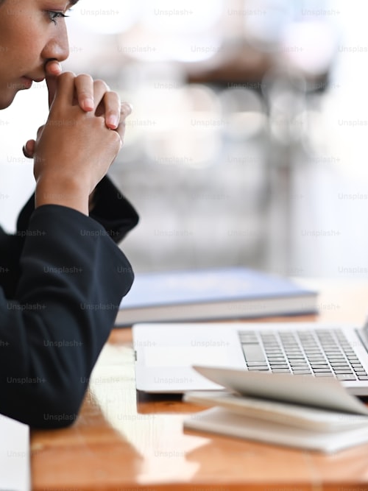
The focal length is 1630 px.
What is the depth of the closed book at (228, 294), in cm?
185.5
